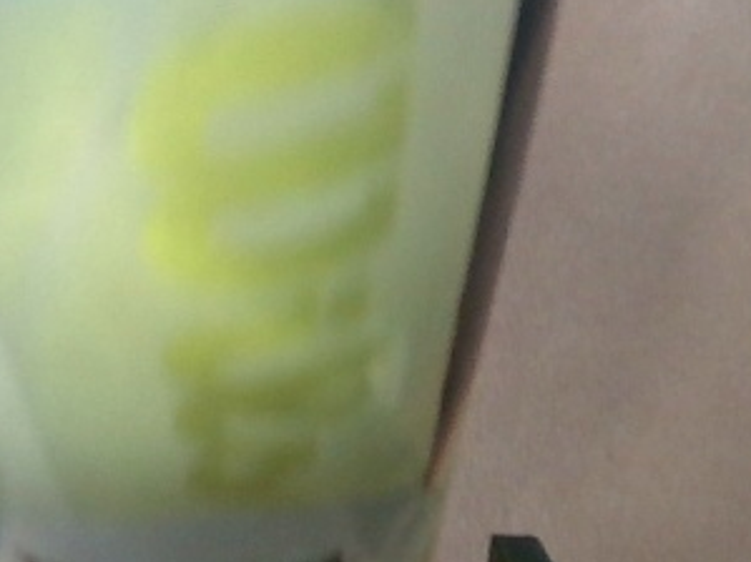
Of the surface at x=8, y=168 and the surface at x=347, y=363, the surface at x=8, y=168 is higher.
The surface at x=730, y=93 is 0.00m above the tabletop.
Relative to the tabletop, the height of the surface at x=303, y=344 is 0.11m.
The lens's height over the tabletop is 0.18m.
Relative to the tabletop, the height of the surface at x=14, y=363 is 0.11m.
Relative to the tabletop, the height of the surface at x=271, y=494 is 0.08m.
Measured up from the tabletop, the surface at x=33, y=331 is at 0.11m.
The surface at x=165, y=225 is 0.12m above the tabletop.
